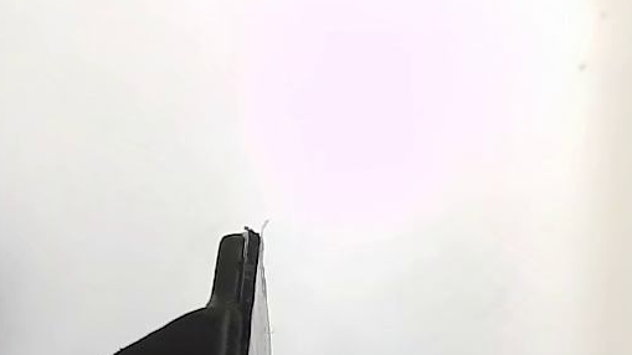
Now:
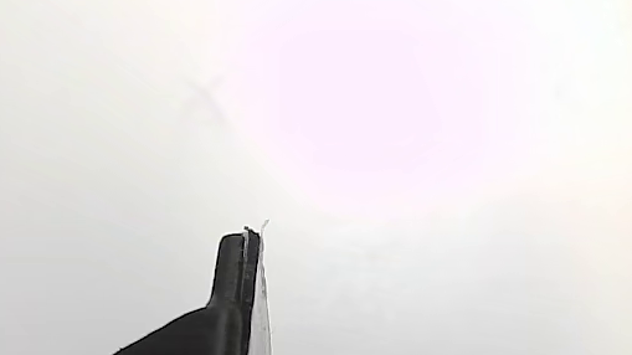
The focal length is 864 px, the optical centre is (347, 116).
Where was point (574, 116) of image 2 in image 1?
[541, 303]
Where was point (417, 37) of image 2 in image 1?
[422, 213]
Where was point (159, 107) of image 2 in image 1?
[188, 235]
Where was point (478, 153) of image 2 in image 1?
[451, 324]
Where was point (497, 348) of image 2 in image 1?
out of view
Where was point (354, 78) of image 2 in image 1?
[360, 241]
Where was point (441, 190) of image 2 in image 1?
[412, 351]
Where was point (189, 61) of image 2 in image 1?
[221, 198]
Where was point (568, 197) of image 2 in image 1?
out of view
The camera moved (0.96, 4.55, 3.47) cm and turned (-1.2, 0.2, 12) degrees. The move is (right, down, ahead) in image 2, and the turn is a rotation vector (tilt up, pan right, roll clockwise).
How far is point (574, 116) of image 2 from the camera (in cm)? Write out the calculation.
Match in image 1: (541, 303)
Lens distortion: too large to triangulate
Estimated depth ~ 26.0 cm
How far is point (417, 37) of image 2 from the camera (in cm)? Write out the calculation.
Match in image 1: (422, 213)
Lens distortion: small
Without the rotation = (422, 213) rotated by (1.2, -0.2, -12) degrees = (435, 177)
Parallax in y = 177 - 37 = 140 px
Pixels from centre = 177 - 116 = 61 px
Depth = (focal length * move down - pixels from centre * move ahead) / parallax = (864 * 4.55 - 61 * 3.47) / 140 = (3931.2 - 211.67) / 140 = 3719.53 / 140 = 26.6 cm
